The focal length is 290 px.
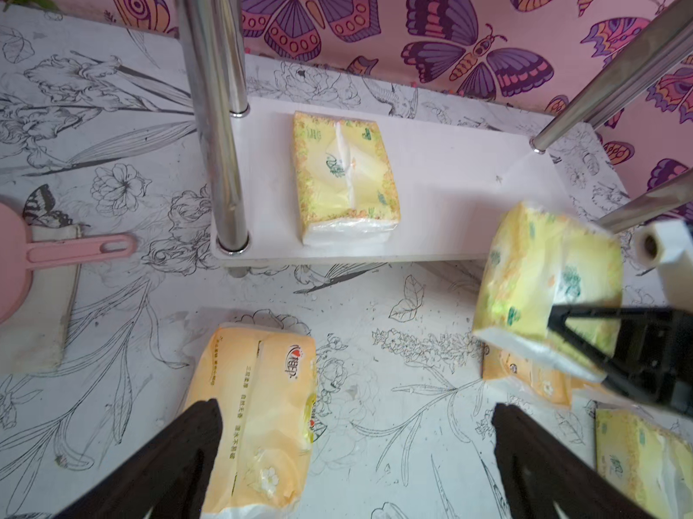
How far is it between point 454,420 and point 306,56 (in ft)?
1.834

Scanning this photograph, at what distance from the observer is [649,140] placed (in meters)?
0.587

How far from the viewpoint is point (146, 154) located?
0.357 metres

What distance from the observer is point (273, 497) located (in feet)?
0.745

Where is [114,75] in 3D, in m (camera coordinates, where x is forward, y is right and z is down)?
(0.387, -0.300, -0.224)

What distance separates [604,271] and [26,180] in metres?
0.566

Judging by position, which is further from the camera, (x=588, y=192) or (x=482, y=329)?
(x=588, y=192)

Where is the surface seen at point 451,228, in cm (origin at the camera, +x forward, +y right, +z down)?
(34.3, 12.6, -3.6)

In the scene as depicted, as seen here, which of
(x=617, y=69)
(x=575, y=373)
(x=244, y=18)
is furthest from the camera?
(x=244, y=18)

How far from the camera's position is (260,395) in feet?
0.823

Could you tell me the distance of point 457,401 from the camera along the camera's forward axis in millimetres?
334

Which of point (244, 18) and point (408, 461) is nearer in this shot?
point (408, 461)

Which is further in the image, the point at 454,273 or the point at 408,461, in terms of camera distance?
the point at 454,273

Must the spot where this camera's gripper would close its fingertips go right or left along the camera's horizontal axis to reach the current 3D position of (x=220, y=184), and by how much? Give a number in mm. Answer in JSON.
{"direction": "left", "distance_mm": 84}

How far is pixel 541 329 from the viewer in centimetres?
22.7

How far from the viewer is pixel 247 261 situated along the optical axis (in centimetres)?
27.6

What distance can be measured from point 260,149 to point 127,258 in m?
0.172

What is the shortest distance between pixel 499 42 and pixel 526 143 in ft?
0.666

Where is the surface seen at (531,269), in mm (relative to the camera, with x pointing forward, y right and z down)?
(240, 157, 7)

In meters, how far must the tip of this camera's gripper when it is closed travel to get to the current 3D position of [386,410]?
0.243

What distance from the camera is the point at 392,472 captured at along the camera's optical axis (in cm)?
29.2

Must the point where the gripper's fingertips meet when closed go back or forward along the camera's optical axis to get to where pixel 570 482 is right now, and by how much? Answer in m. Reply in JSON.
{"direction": "back", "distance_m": 0.033}

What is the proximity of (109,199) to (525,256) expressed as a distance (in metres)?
0.422

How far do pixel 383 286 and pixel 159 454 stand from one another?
0.310 meters

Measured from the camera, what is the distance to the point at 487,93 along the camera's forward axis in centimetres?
59.6

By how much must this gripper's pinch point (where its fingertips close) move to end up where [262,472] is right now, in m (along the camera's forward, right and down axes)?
(0.133, -0.068, 0.105)

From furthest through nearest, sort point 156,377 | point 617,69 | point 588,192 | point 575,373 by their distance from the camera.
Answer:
point 588,192, point 617,69, point 156,377, point 575,373
